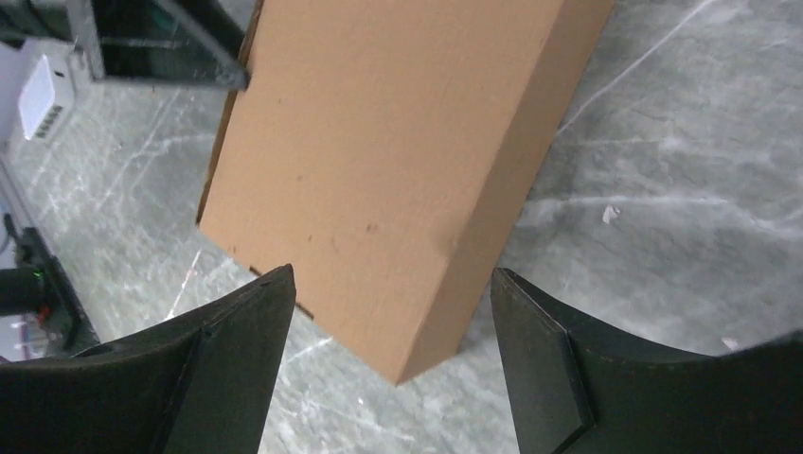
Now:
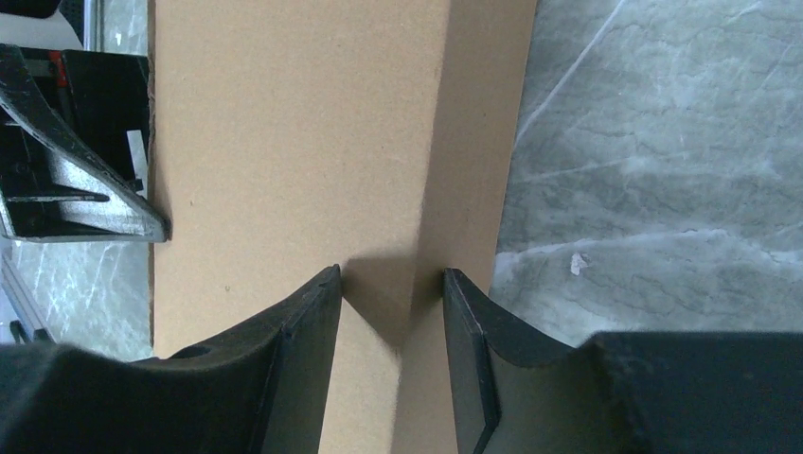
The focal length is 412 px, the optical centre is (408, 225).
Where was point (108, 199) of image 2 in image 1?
moved
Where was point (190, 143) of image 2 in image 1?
[298, 59]
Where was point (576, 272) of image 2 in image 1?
[606, 221]
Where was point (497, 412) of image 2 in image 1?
on the gripper
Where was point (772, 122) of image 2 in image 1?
[776, 126]
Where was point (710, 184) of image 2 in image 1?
[723, 166]
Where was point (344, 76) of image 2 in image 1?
[472, 25]
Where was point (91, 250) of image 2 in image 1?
[113, 155]
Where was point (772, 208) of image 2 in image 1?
[764, 188]
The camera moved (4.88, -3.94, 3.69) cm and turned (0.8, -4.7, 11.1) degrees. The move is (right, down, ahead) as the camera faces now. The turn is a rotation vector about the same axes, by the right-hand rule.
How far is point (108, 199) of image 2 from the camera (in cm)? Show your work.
Same point in image 1: it moved, so can't triangulate
Depth ≈ 21.5 cm
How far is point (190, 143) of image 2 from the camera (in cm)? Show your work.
Same point in image 1: (298, 59)
Lens distortion: small
Without the rotation = (298, 59) rotated by (-0.8, 4.7, -11.1) degrees = (305, 89)
Shift in x = 305 - 190 = 115 px
Pixels from centre = 305 - 408 = -103 px
Depth = (focal length × move right - pixels from centre × move ahead) / shift = (412 × 4.88 - (-103) × 3.69) / 115 = (2010.56 - (-380.07)) / 115 = 2390.63 / 115 = 20.8 cm
